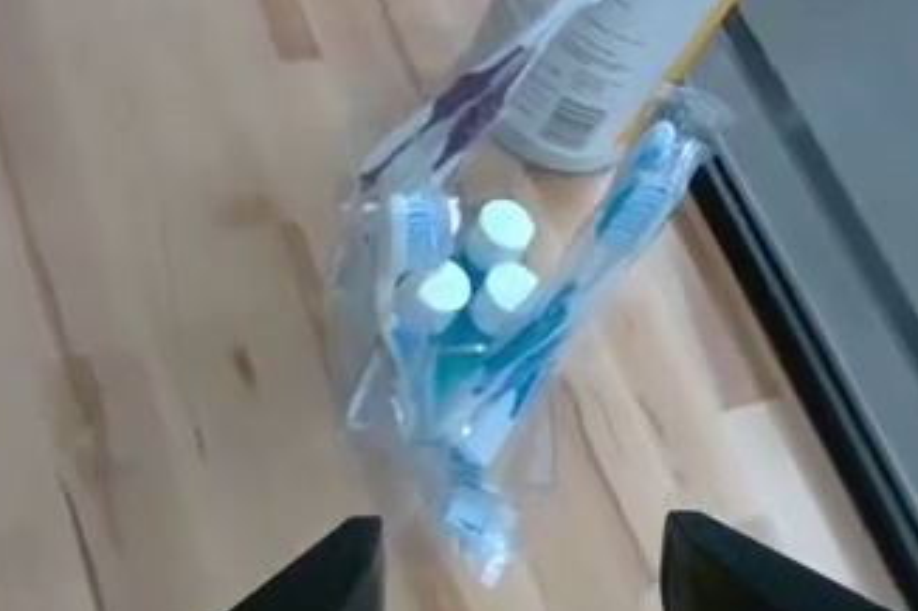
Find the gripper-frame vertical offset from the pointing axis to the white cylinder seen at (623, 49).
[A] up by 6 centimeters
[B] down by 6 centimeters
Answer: [A] up by 6 centimeters
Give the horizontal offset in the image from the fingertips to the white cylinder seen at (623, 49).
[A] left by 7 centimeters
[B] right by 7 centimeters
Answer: [B] right by 7 centimeters
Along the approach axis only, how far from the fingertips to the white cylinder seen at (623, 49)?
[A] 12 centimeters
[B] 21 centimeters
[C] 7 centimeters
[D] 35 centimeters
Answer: [D] 35 centimeters
